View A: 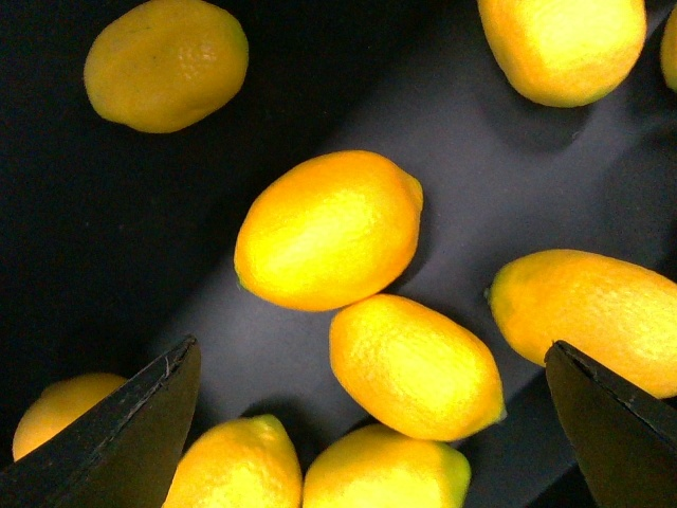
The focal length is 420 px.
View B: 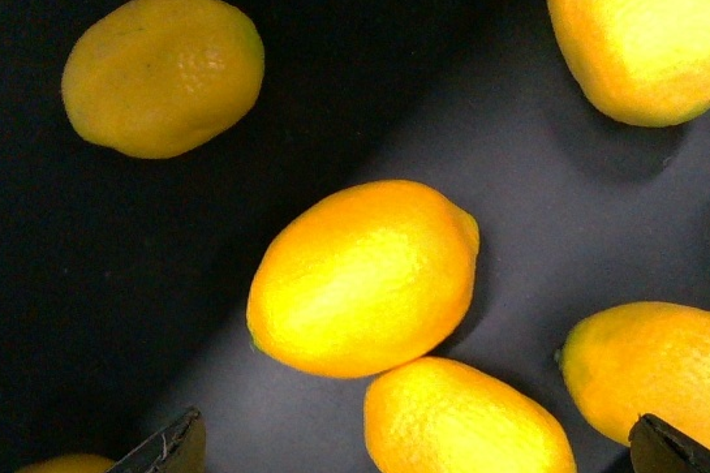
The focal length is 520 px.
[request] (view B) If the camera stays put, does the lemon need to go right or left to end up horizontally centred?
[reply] right
